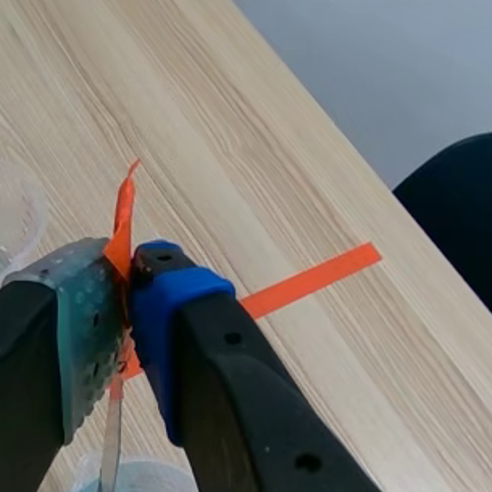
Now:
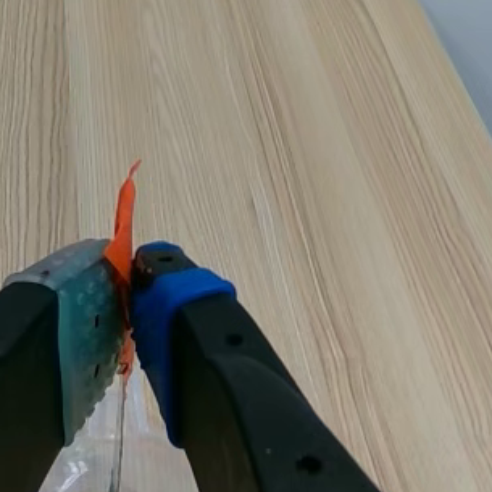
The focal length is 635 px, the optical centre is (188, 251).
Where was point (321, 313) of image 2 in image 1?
[91, 96]
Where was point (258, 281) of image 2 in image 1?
[35, 83]
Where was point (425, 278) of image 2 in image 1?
[164, 59]
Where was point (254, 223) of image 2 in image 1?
[19, 44]
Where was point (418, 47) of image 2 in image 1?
out of view
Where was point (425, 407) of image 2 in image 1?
[184, 141]
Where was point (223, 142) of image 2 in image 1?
out of view
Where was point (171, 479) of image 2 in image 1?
[5, 225]
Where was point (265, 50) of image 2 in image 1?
out of view
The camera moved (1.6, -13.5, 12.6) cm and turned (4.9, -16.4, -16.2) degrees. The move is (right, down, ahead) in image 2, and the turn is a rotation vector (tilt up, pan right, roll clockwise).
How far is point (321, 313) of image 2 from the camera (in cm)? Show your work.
Match in image 1: (91, 96)
Lens distortion: small
Without the rotation = (91, 96) rotated by (-4.9, 16.4, 16.2) degrees = (311, 156)
Shift in y = 156 - 313 = -157 px
Pixels from centre = 156 - 251 = -95 px
Depth = (focal length * move down - pixels from centre * move ahead) / shift = (635 * (-13.5) - (-95) * 12.6) / (-157) = (-8572.5 - (-1197)) / (-157) = -7375.5 / (-157) = 47.0 cm
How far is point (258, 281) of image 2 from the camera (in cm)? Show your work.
Match in image 1: (35, 83)
Lens distortion: small
Without the rotation = (35, 83) rotated by (-4.9, 16.4, 16.2) degrees = (262, 133)
Shift in y = 133 - 281 = -148 px
Pixels from centre = 133 - 251 = -118 px
Depth = (focal length * move down - pixels from centre * move ahead) / shift = (635 * (-13.5) - (-118) * 12.6) / (-148) = (-8572.5 - (-1486.8)) / (-148) = -7085.7 / (-148) = 47.9 cm
